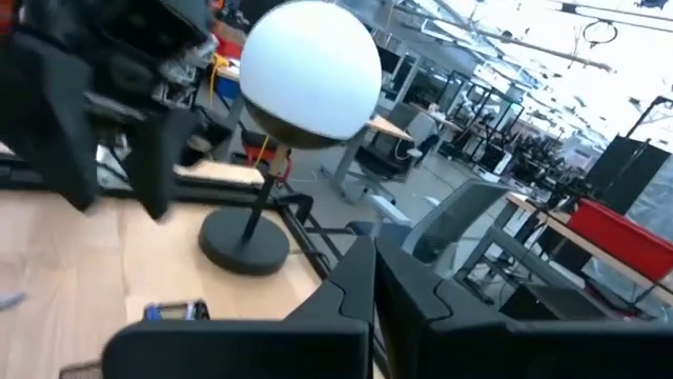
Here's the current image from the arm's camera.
depth from camera for pixel (213, 187)
Round it.
Answer: 2 ft
How far is pixel (310, 250) from me, looking through this camera? Round it.
Answer: 2 ft
Taking depth into account, what's the distance between pixel (538, 26) and pixel (649, 73)? Round it.
Answer: 5 ft
what is distance between pixel (655, 157) and pixel (351, 179)
Round it.
Answer: 10 ft
How much farther from the viewer is pixel (538, 26) than pixel (351, 179)? Round it.
Answer: 4 ft
